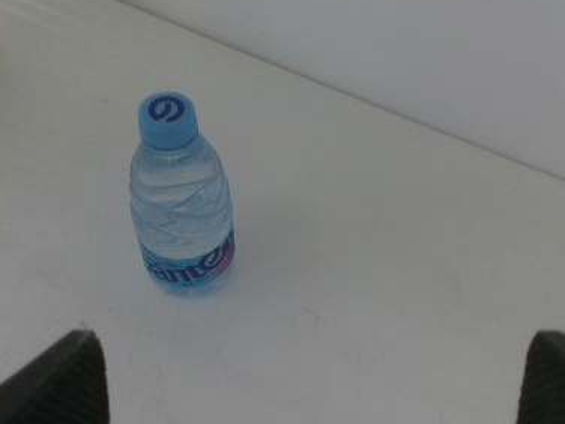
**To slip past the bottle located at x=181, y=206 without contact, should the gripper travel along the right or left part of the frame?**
right

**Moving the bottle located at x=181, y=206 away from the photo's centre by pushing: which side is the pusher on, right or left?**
right

